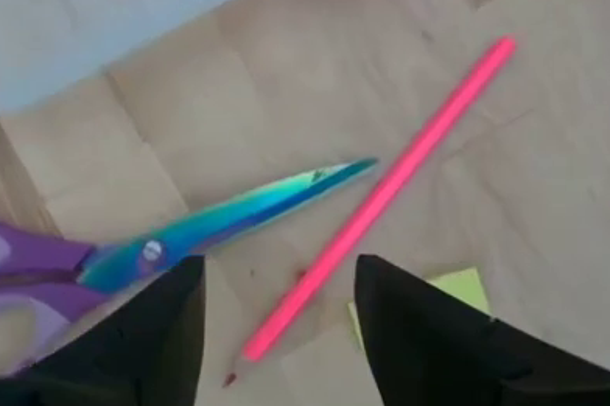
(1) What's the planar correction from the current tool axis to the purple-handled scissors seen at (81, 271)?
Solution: Go 0.068 m left and 0.042 m down.
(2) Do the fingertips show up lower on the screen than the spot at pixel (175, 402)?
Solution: No.
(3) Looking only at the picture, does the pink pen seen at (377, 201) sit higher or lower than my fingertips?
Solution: In the picture, the pink pen seen at (377, 201) appears higher than the fingertips.
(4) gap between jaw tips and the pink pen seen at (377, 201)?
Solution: 0.100 m in a straight line.
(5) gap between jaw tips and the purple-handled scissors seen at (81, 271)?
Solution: 0.108 m in a straight line.
